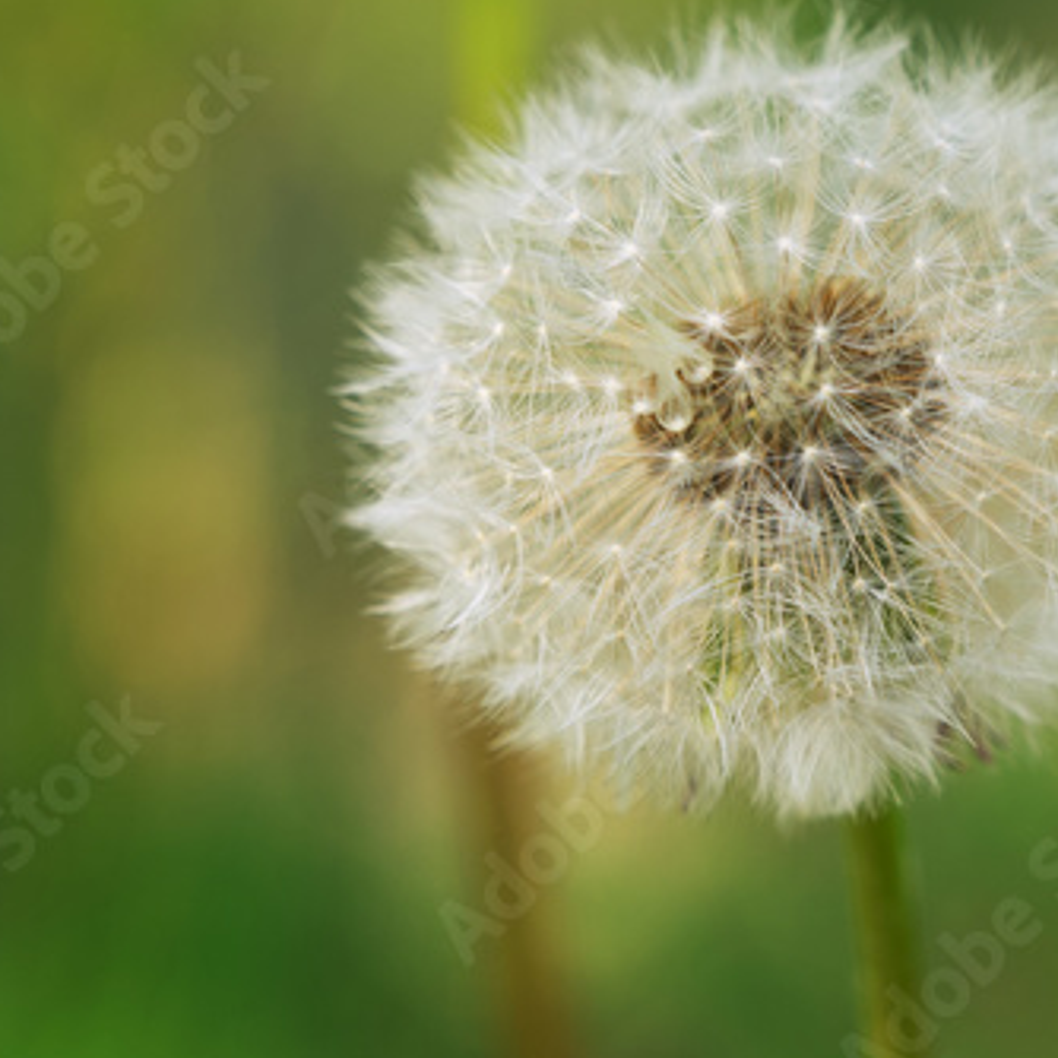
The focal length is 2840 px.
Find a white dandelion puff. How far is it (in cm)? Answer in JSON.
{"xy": [793, 413], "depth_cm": 14.1}
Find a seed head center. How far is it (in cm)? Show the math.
Location: (796, 400)
Edge pixels: (638, 438), (932, 365)
Span in pixels = sqrt((932 - 638)^2 + (438 - 365)^2) = 303 px
Actual span: about 1.5 cm
Depth = focal length * actual span / span in pixels = 2840 * 1.5 / 303 = 14.1 cm
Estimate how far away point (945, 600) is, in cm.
13.8
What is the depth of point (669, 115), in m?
0.153
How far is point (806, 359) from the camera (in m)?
0.142
